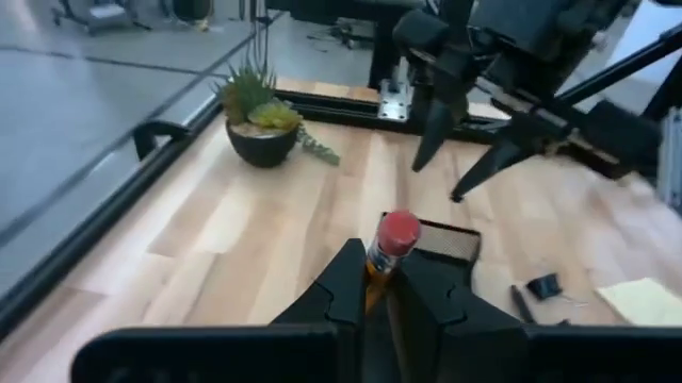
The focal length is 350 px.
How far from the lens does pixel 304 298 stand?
0.225ft

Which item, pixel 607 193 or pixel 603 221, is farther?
pixel 607 193

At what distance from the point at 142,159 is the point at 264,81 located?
213mm

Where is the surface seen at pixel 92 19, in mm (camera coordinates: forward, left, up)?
(3208, 2369, 1650)

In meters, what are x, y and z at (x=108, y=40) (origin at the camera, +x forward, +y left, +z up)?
(3.349, 2.316, 1.513)

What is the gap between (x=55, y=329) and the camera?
29.1 cm

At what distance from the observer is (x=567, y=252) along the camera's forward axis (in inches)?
16.24

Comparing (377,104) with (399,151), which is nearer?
(399,151)

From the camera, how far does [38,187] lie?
1748 millimetres

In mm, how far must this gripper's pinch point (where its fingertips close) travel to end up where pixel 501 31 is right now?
158

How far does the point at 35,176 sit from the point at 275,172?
203.7 cm

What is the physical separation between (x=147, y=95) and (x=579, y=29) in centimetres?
303.7

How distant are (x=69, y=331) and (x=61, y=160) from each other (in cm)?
216.8

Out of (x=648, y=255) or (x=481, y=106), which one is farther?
(x=481, y=106)

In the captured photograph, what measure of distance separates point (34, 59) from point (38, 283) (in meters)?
3.761

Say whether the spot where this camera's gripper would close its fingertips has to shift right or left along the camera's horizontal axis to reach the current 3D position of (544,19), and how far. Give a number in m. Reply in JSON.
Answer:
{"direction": "right", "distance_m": 0.093}

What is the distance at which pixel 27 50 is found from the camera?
9.713 ft

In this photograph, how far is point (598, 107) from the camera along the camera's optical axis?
203 millimetres

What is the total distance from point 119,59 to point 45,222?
211.7 cm

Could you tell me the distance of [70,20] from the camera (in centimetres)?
341.5

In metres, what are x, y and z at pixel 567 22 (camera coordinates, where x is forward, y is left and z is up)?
(0.173, -0.113, 0.087)

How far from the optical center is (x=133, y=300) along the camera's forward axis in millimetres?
317

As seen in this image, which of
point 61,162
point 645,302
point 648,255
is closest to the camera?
point 645,302

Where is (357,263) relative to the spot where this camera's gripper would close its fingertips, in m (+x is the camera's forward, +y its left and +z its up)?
(-0.023, 0.007, 0.002)

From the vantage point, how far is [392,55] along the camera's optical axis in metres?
0.934

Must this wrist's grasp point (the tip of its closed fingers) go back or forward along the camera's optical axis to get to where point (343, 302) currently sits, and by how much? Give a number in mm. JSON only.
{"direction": "back", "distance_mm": 43}

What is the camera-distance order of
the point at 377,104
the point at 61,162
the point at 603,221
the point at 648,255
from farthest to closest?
the point at 61,162, the point at 377,104, the point at 603,221, the point at 648,255
